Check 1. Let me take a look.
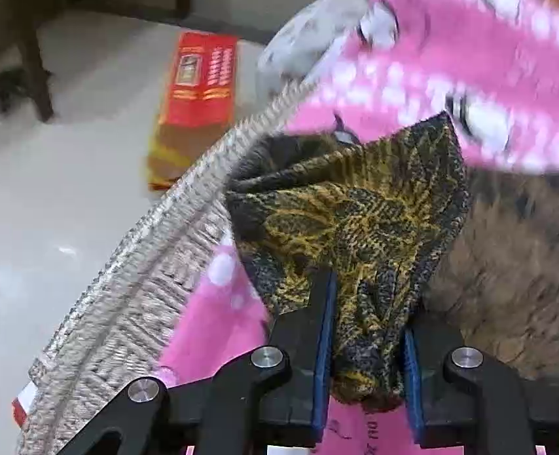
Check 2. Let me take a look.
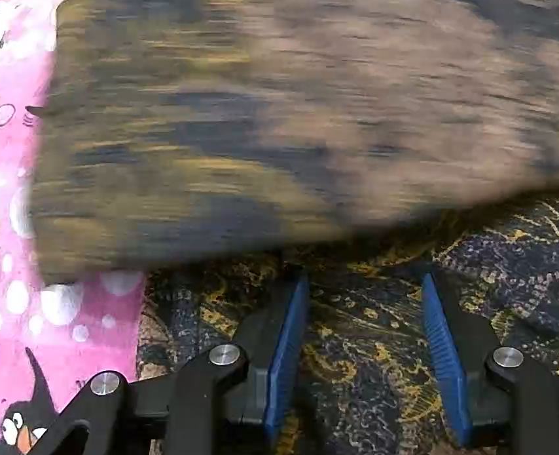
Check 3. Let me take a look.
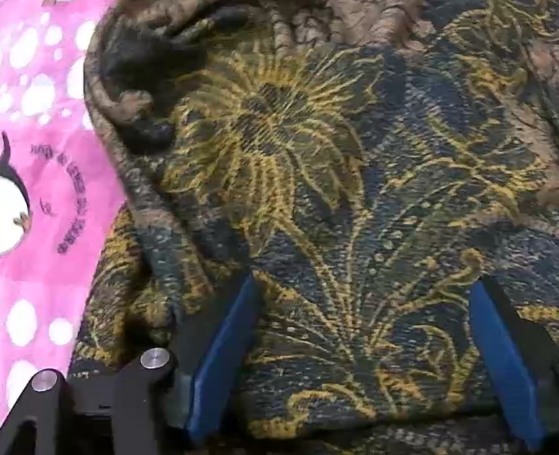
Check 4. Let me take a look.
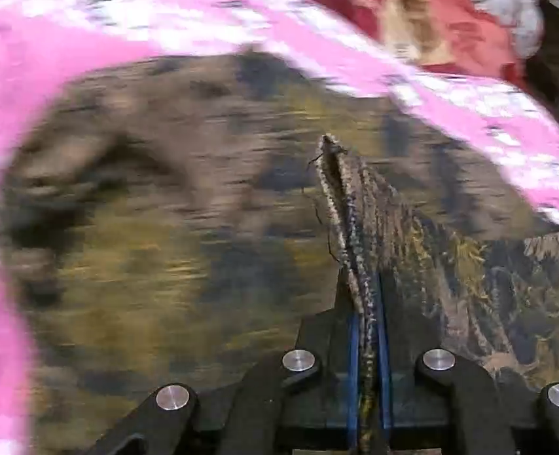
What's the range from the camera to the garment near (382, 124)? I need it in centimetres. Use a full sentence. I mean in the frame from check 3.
The picture puts the garment near (382, 124) at a depth of 13.3 cm.
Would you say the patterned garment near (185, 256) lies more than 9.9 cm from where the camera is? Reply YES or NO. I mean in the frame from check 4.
YES.
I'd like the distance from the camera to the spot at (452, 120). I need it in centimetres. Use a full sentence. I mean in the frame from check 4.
The spot at (452, 120) appears at a camera distance of 41.3 cm.
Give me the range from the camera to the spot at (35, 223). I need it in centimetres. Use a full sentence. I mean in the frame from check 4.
Measured from the camera, the spot at (35, 223) is 15.5 cm away.
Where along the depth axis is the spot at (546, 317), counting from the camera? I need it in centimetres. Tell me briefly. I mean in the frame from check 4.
The spot at (546, 317) sits 21.5 cm from the camera.
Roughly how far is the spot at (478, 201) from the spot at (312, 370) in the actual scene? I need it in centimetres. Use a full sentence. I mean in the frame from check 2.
The direct distance between the spot at (478, 201) and the spot at (312, 370) works out to 7.3 cm.
